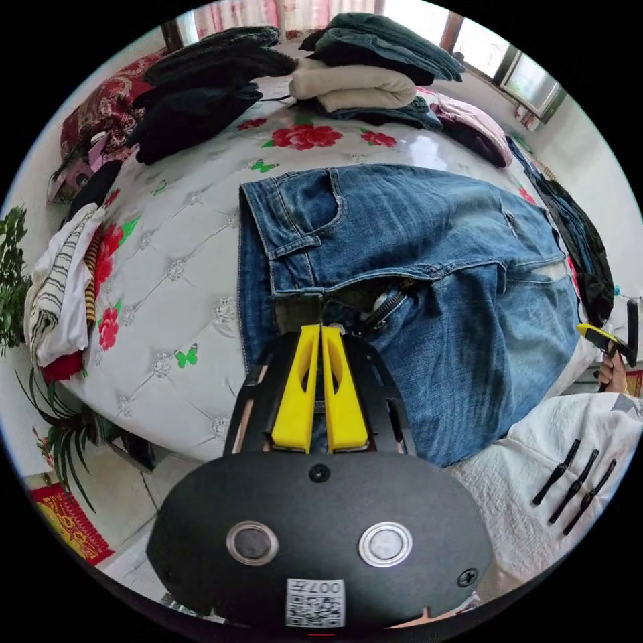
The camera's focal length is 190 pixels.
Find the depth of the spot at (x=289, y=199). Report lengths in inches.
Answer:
Roughly 7.9 inches.
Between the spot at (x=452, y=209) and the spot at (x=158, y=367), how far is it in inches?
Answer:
My estimate is 18.1 inches.
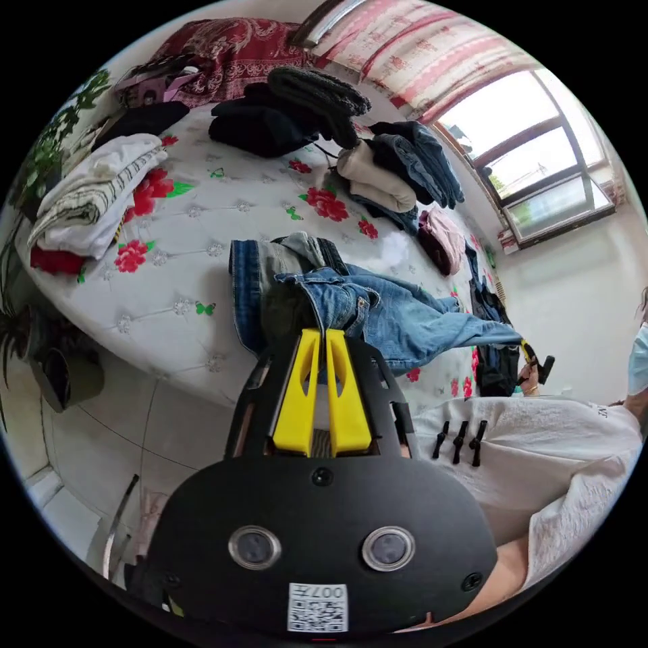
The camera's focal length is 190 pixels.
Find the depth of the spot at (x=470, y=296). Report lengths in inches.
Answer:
Roughly 37.0 inches.
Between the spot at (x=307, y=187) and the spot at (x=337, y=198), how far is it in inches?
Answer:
My estimate is 4.2 inches.
